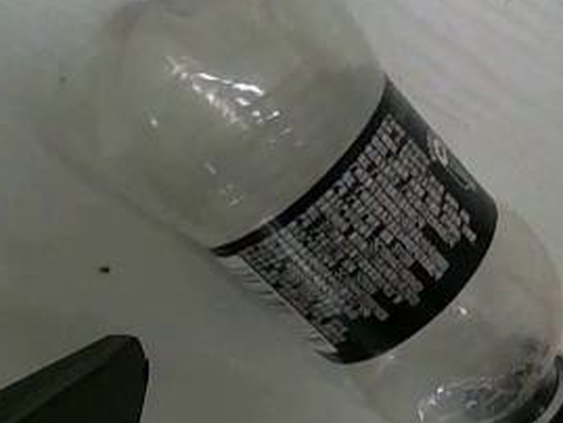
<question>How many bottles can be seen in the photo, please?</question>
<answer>There is one bottle.</answer>
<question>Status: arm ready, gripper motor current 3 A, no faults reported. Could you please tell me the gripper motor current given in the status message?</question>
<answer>3 A</answer>
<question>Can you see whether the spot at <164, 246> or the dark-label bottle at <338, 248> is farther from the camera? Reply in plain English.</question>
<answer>That would be the spot at <164, 246>.</answer>
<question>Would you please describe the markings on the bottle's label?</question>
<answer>The label has rows of small, pale, unreadable print on a dark background.</answer>
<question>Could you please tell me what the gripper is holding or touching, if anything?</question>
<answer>Nothing</answer>
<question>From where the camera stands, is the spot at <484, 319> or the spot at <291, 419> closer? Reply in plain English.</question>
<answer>I'd say the spot at <484, 319>.</answer>
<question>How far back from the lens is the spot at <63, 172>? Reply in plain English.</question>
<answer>Maybe 21.7 cm.</answer>
